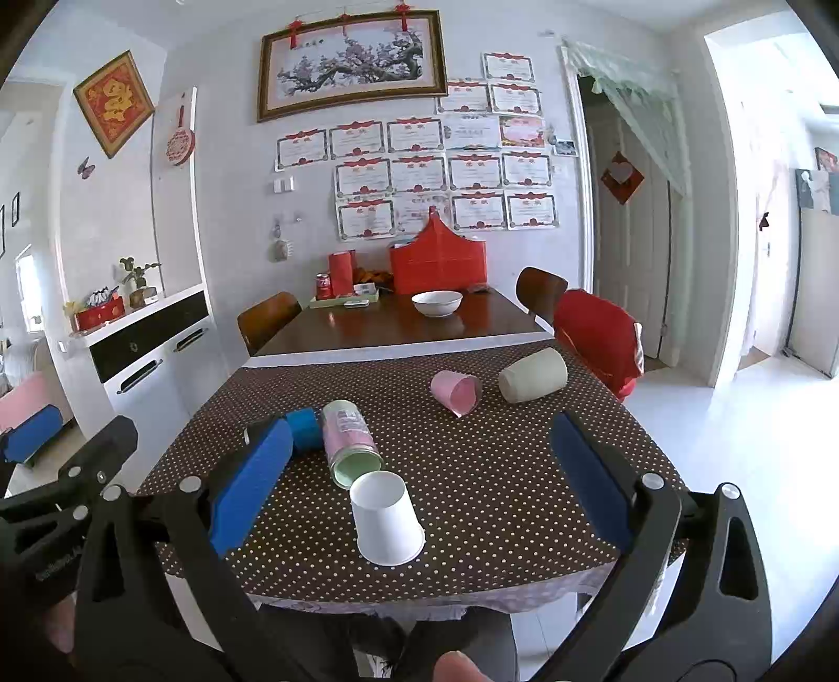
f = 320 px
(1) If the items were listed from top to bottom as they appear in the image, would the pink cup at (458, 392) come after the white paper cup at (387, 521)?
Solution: no
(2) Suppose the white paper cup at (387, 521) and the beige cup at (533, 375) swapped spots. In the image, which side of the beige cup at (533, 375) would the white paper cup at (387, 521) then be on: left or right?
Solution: right
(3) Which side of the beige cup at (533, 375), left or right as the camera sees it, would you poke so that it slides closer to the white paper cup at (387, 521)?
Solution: right
